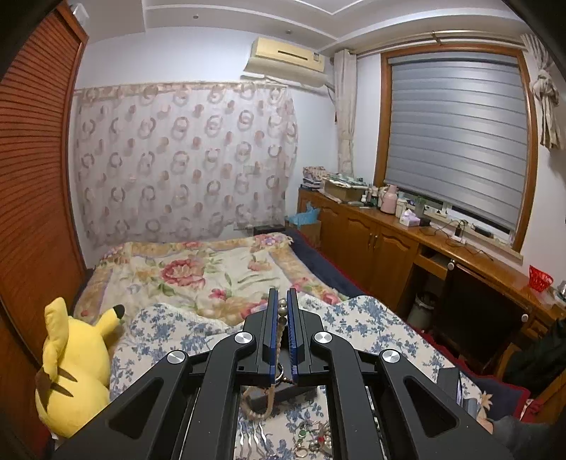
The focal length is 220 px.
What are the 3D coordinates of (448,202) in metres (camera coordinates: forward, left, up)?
(1.386, -1.357, 0.312)

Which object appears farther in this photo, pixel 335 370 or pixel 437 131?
pixel 437 131

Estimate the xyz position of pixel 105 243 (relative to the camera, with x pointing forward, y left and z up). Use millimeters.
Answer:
(1640, 1762, -26)

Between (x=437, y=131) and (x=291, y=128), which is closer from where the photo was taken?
(x=437, y=131)

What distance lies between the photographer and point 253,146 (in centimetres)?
202.2

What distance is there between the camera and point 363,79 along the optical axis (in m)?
1.761

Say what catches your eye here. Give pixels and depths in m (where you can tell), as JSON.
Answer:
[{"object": "silver comb", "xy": [252, 436]}, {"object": "slatted door", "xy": [31, 177]}, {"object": "yellow plush", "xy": [74, 367]}, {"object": "pearl necklace", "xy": [281, 326]}, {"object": "blue-flowered cloth", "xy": [371, 329], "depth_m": 0.469}]

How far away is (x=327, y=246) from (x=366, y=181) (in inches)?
31.03

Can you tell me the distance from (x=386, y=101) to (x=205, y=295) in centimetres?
222.3

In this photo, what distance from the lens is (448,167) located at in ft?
4.300

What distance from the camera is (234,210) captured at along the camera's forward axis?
2.199 meters

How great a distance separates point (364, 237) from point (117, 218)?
2247 millimetres

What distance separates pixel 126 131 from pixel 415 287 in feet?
9.153

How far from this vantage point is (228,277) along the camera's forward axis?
112.6cm

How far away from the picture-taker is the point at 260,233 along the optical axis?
2.313 metres

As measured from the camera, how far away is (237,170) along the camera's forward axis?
80.86 inches

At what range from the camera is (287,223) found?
2.315 meters

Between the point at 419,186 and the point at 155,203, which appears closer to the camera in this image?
the point at 419,186
